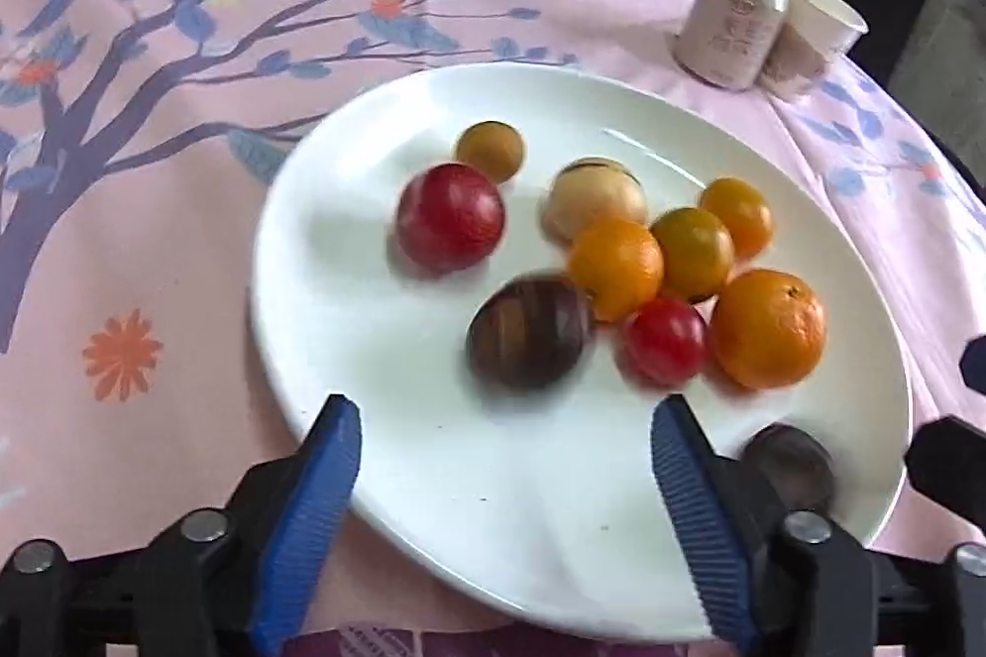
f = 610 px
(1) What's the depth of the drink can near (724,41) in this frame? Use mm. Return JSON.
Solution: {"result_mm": 389}
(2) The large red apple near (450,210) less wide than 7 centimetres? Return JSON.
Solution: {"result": true}
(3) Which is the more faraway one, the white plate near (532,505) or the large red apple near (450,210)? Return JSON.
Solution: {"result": "large red apple"}
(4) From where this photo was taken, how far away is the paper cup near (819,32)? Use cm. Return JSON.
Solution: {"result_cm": 38.0}
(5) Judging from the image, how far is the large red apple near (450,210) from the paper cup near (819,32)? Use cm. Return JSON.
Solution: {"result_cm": 33.8}
